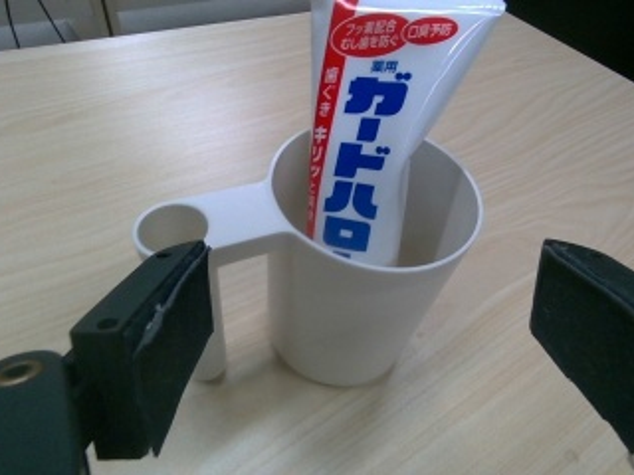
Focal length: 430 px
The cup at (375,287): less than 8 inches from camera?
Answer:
yes
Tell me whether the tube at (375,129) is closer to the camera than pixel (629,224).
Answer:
yes
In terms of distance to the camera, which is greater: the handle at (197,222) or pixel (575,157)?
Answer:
pixel (575,157)
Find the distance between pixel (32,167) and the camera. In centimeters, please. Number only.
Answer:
26.9
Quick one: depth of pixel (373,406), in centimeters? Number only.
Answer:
19.7
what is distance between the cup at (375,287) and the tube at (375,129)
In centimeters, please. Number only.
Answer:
5.0
